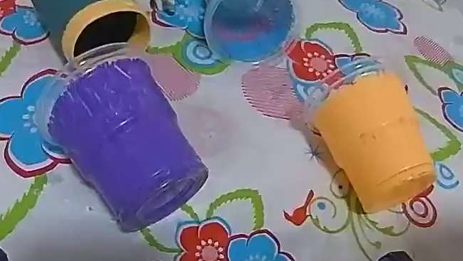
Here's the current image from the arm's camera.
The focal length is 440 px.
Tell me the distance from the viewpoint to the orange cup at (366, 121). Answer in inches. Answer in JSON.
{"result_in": 9.6}
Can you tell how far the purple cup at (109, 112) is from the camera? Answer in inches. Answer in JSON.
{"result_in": 8.4}
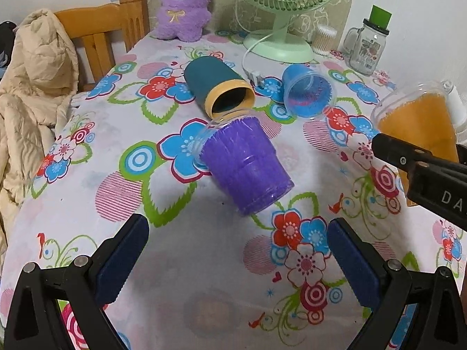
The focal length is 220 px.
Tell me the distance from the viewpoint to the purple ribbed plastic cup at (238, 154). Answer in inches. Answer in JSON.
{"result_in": 6.8}
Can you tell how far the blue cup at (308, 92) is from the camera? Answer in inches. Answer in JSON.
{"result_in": 13.1}
